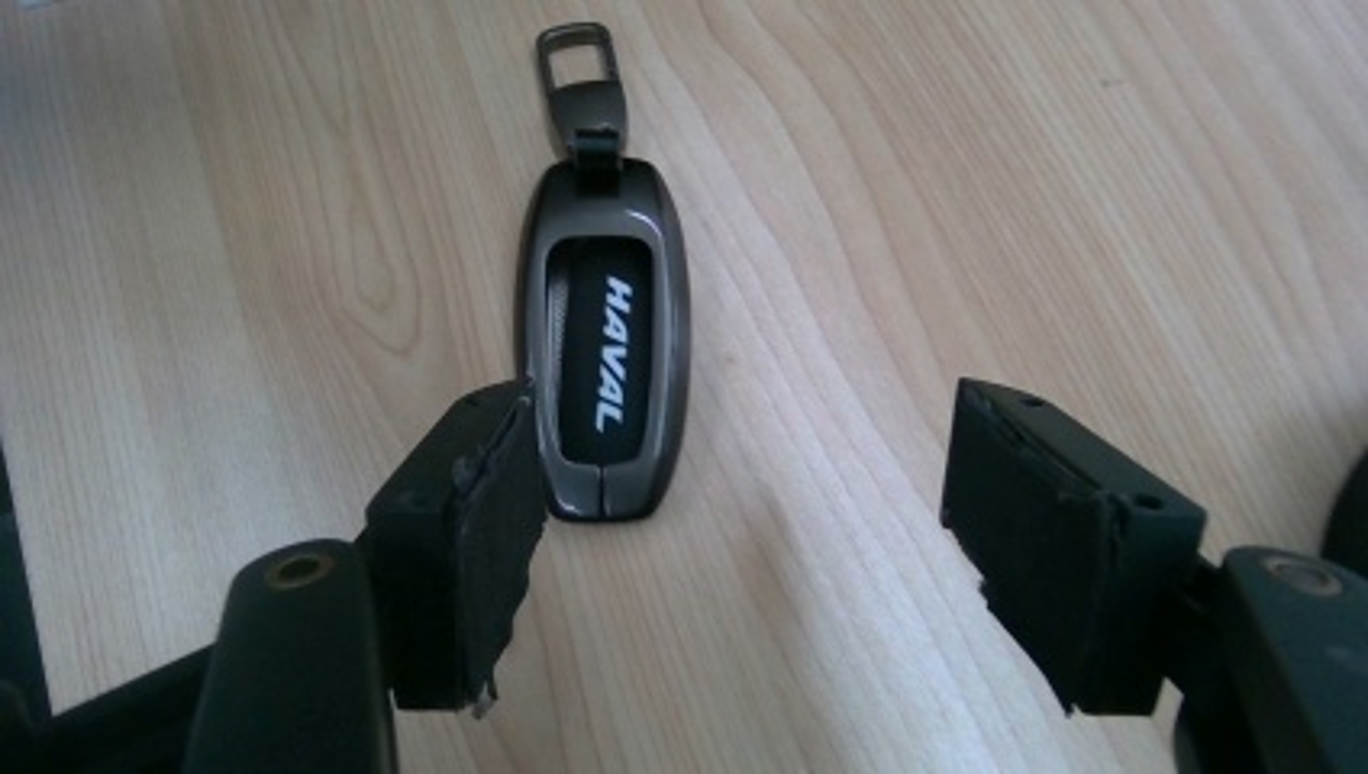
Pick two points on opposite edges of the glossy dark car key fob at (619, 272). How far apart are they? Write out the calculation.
Physical size ≈ 3.8 cm
Endpoints: (524, 272), (685, 272)
Size in pixels = 685 − 524 = 161 px
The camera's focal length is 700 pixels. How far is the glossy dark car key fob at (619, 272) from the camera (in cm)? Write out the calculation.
Depth = focal length × physical size ÷ size in pixels = 700 × 3.8 ÷ 161 = 16.5 cm
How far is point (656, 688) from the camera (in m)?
0.159
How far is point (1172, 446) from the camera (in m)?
0.174
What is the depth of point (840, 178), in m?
0.190
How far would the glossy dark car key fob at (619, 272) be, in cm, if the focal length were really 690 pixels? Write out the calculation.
Depth = focal length × physical size ÷ size in pixels = 690 × 3.8 ÷ 161 = 16.3 cm
